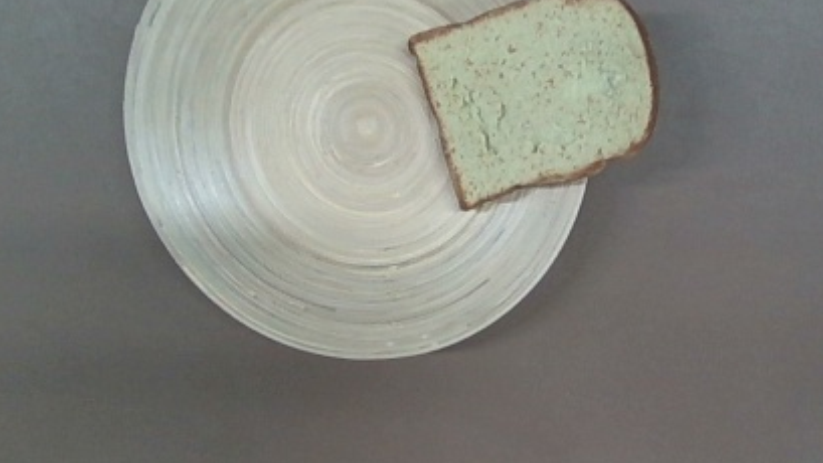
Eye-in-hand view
Give me the width of the bread at pixel 540,85, please.
14 centimetres.

Please report the distance between the lens and the bread at pixel 540,85.
47 centimetres.

I'd like the distance from the camera to the plate at pixel 284,151.
53 centimetres.

